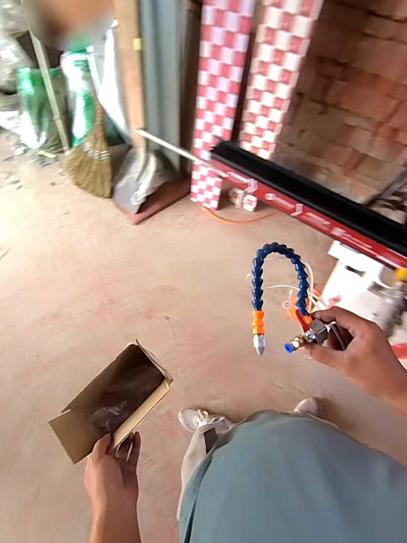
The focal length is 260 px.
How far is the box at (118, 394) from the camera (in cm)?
55.3
